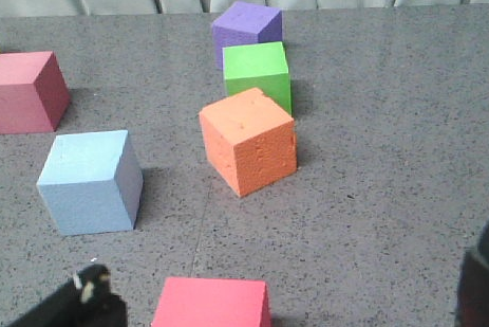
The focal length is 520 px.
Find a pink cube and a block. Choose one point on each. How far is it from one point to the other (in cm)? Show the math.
Pink cube: at (20, 89), depth ≈ 50.4 cm
Block: at (91, 181), depth ≈ 39.4 cm
Offset across the image ≈ 13.5 cm
Depth offset = 50.4 - 39.4 = 11.0 cm
Total distance = sqrt(offset across the image^2 + depth offset^2) = sqrt(13.5^2 + 11.0^2) = 17.4 cm
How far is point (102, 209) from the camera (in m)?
0.41
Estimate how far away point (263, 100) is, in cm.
45.7
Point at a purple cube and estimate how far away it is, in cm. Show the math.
Location: (245, 24)
Edge pixels: (213, 42), (280, 11)
Size in the image = sqrt((280 - 213)^2 + (42 - 11)^2) = 74 px
Actual size ≈ 8.3 cm
Depth = focal length * actual size / size in the image = 520 * 8.3 / 74 = 58.3 cm
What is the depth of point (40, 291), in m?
0.39
